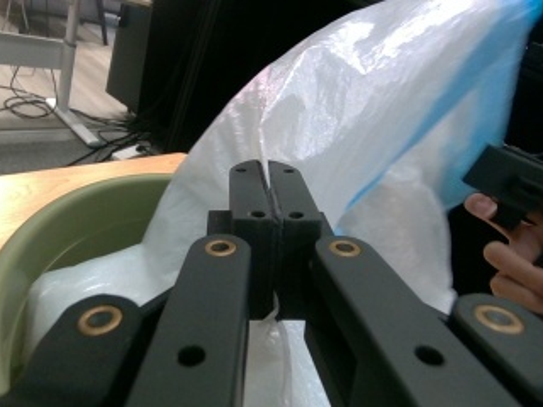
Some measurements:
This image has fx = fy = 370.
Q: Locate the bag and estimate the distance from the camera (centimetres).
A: [355, 109], 16 cm
